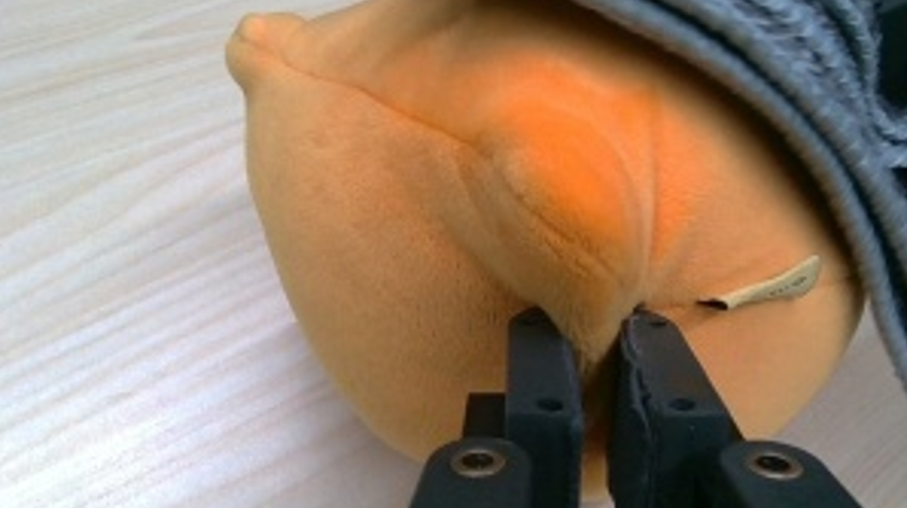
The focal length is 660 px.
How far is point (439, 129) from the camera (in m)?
0.10
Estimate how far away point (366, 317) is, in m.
0.11
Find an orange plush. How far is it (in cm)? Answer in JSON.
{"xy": [503, 165], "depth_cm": 8.9}
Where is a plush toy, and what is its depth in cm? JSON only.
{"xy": [598, 138], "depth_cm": 10.8}
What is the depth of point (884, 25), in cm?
12.0
